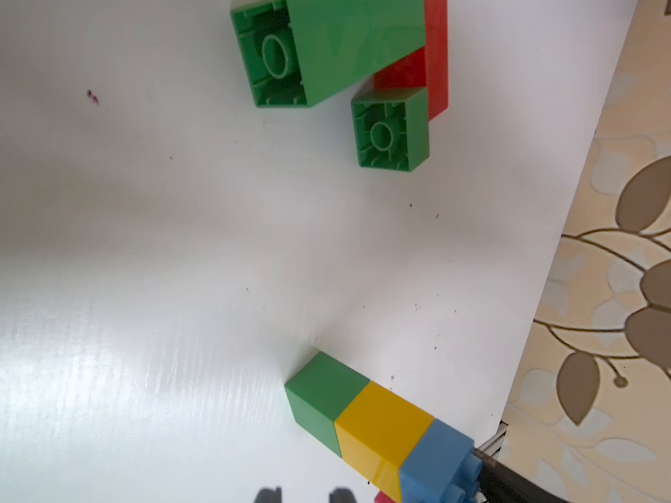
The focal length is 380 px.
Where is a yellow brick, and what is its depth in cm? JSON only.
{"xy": [382, 425], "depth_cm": 18.3}
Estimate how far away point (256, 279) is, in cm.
17.7
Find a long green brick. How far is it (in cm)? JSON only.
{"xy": [328, 32], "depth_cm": 12.9}
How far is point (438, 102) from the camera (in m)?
0.188
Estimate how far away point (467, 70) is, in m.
0.257
